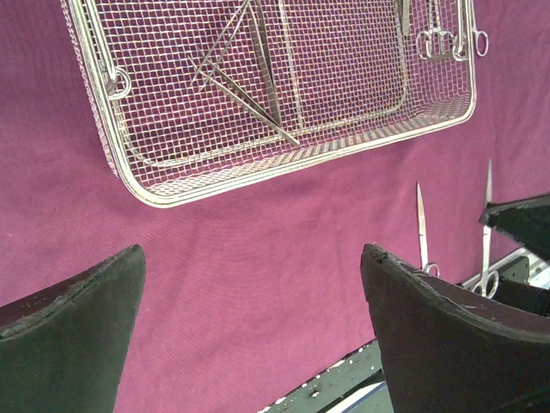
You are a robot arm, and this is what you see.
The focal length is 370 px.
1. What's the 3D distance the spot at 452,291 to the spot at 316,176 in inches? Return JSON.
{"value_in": 10.4}
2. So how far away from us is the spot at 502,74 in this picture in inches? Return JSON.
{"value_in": 20.4}
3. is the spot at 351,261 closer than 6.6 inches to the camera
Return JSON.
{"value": false}
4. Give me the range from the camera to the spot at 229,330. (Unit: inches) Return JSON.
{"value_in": 12.5}
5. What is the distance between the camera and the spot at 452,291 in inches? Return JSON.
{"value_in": 3.8}
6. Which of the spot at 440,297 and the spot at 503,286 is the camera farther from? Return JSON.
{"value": "spot at 503,286"}
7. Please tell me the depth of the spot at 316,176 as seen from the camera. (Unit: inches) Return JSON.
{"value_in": 14.0}
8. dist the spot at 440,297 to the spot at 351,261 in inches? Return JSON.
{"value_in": 12.1}
